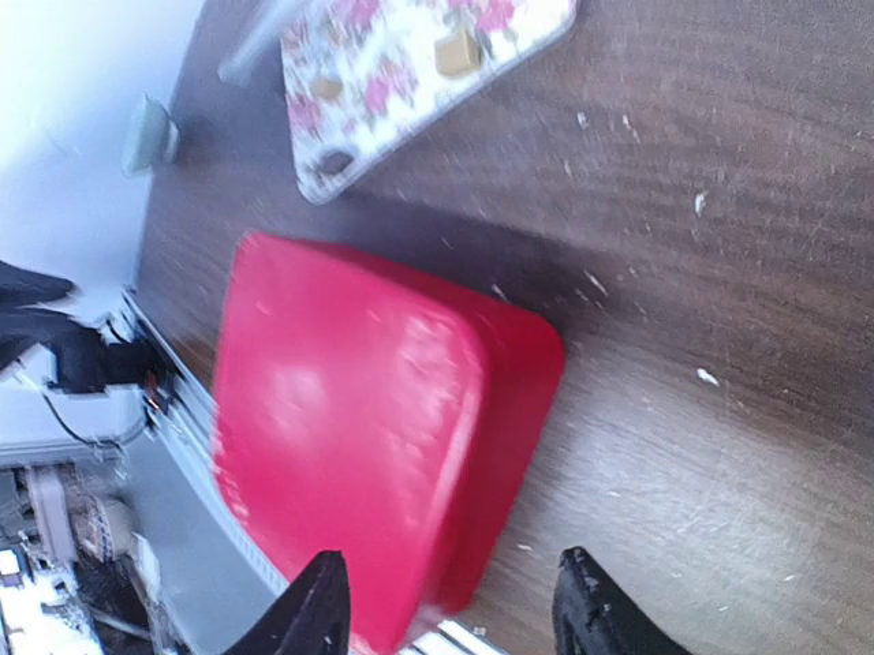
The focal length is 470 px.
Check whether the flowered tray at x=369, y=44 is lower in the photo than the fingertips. no
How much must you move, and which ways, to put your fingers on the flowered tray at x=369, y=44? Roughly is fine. left 0.05 m, up 0.15 m and forward 0.27 m
